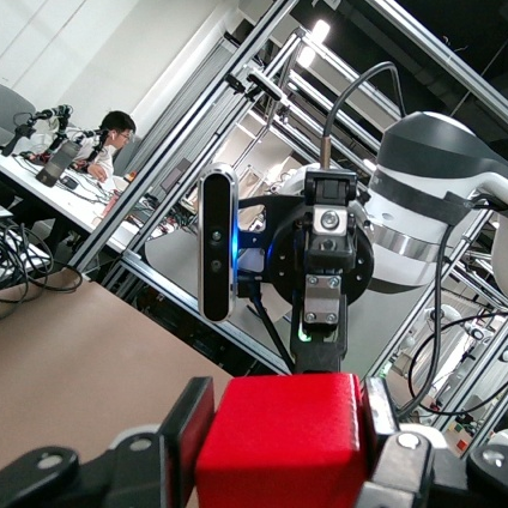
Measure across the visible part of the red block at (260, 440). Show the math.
Real size: about 4.6 cm
Endpoints: (205, 440), (362, 440)
Size in pixels = 362 - 205 = 157 px
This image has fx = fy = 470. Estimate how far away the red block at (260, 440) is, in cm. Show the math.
Depth = focal length * real size / size in pixels = 470 * 4.6 / 157 = 13.8 cm
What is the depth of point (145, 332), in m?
1.225
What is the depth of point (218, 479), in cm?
12.7
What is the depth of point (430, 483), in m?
0.104
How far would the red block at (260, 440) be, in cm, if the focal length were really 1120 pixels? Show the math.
Depth = focal length * real size / size in pixels = 1120 * 4.6 / 157 = 32.8 cm
